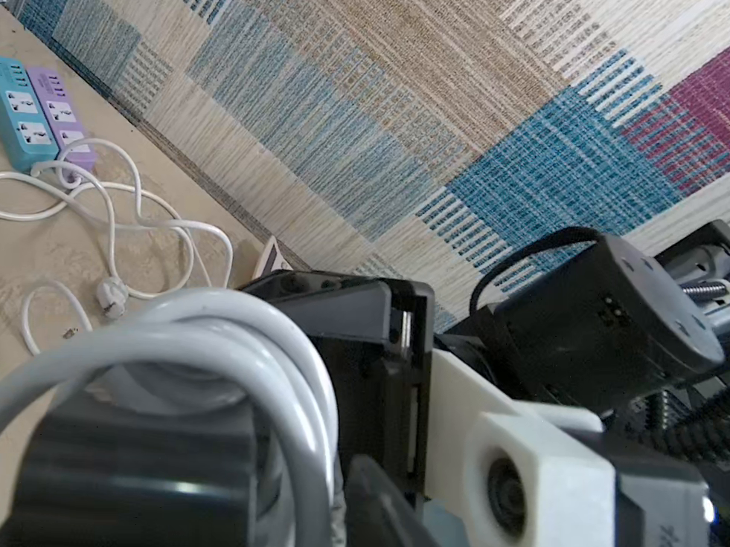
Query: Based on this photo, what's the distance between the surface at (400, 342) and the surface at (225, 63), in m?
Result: 0.598 m
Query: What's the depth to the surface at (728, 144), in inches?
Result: 29.2 in
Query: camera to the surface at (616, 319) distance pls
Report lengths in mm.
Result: 266 mm
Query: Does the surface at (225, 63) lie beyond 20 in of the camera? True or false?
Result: true
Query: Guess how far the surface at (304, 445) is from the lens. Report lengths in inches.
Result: 3.6 in
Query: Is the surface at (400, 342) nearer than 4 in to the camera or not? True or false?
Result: false
